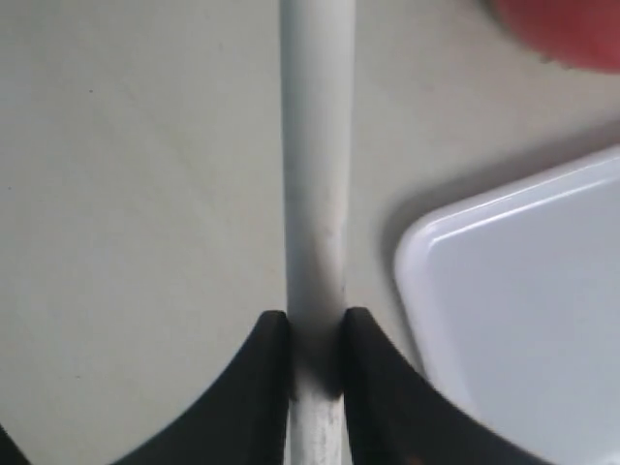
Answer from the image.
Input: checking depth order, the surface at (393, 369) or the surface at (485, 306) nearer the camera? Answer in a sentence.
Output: It's the surface at (393, 369).
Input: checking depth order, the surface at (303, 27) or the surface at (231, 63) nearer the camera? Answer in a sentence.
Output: It's the surface at (303, 27).
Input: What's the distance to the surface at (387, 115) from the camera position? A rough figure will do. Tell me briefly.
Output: Close to 274mm.
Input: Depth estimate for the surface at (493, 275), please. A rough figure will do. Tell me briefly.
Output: Roughly 272mm.
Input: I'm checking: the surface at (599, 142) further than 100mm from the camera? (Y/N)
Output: Y
